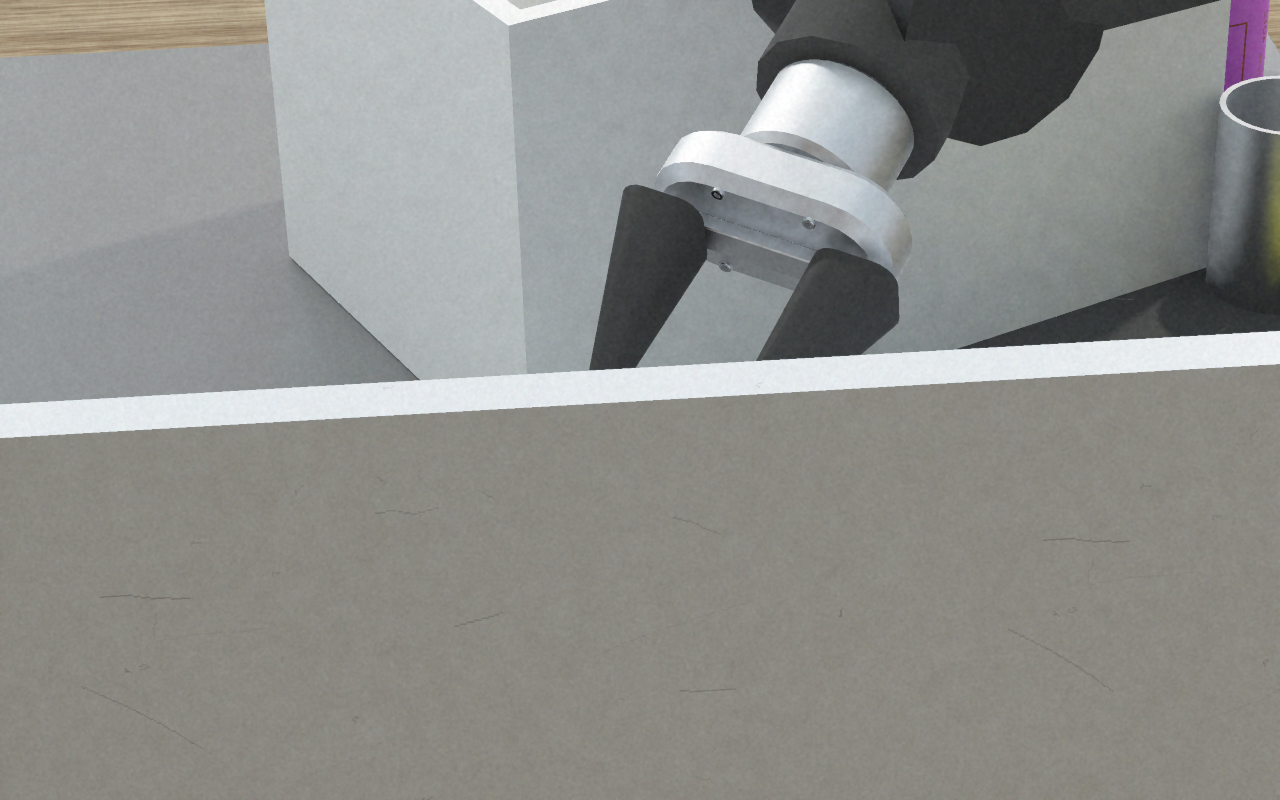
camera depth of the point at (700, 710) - 0.96 m
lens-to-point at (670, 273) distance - 1.01 m
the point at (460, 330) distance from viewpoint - 1.34 m
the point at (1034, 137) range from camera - 1.38 m
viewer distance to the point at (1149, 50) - 1.39 m
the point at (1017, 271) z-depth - 1.41 m
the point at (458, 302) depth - 1.33 m
